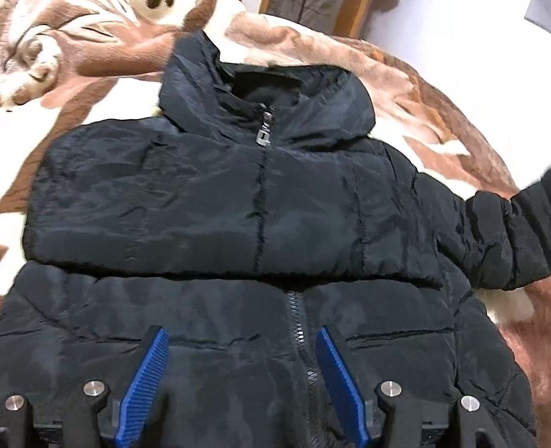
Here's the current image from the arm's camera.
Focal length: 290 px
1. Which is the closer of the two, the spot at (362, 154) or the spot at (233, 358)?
The spot at (233, 358)
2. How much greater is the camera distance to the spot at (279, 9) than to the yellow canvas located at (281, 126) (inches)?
Not found
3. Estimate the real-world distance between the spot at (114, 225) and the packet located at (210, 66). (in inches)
Packet not found
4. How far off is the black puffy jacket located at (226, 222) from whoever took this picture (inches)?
8.7 in
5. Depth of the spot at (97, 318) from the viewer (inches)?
6.3 in
